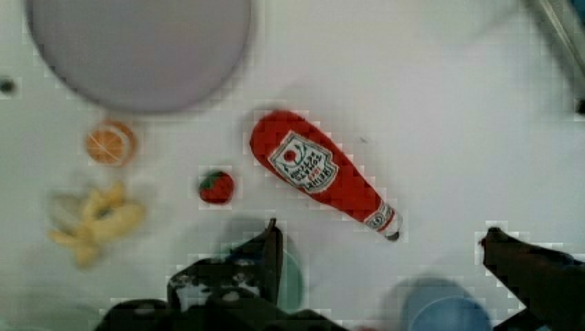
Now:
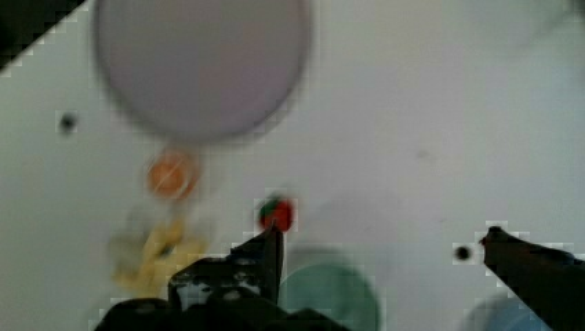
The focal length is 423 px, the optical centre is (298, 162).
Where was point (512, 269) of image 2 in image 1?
on the gripper
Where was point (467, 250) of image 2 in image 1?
hidden
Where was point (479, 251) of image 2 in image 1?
hidden
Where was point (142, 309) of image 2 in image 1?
on the gripper
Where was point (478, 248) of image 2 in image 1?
hidden
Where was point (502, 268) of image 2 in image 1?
on the gripper
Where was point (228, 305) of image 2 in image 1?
on the gripper
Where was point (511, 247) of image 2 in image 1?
on the gripper
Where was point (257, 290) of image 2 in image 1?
on the gripper
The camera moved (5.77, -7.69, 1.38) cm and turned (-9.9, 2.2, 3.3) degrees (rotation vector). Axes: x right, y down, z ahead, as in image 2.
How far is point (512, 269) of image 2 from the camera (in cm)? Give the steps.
Match in image 1: it moves with the camera, so can't triangulate
Depth: about 14.8 cm
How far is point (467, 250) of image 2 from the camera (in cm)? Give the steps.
Match in image 1: hidden, so can't triangulate
Depth: about 50.1 cm
